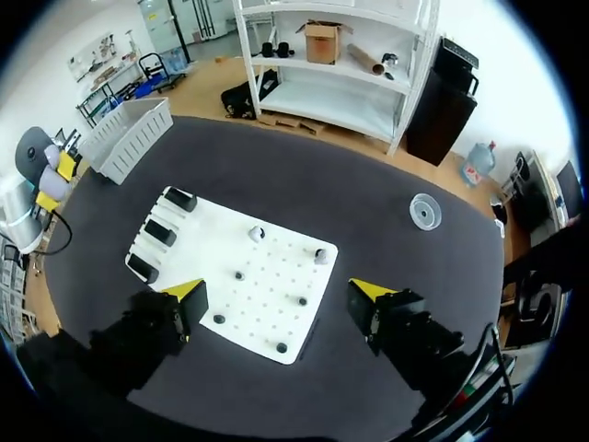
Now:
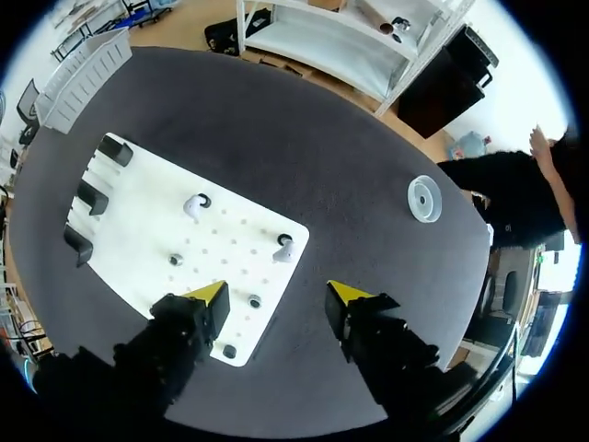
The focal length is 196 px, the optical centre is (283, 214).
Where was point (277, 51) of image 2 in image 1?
[290, 111]
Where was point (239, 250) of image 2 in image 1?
[288, 265]
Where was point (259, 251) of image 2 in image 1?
[303, 265]
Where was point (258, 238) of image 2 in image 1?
[301, 255]
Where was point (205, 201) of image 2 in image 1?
[262, 232]
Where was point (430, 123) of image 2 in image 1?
[438, 150]
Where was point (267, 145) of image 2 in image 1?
[300, 192]
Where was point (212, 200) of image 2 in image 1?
[265, 232]
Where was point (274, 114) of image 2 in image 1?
[302, 170]
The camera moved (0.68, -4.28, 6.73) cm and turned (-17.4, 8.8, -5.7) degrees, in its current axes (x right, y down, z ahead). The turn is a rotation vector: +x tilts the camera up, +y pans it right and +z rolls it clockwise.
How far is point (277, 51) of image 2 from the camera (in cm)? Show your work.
In image 1: (290, 111)
Lens distortion: too large to triangulate
Estimated depth ≈ 98.8 cm
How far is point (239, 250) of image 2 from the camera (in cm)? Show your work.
In image 1: (288, 265)
Lens distortion: small
With the camera's turn undone = (288, 265) rotated by (17.4, -8.8, 5.7) degrees = (256, 203)
Shift in y = 203 - 250 = -47 px
Pixels from centre = 203 - 214 = -11 px
Depth = (focal length × move down - pixels from centre × move ahead) / shift = (196 × (-4.28) - (-11) × 6.73) / (-47) = (-838.88 - (-74.03)) / (-47) = -764.85 / (-47) = 16.3 cm
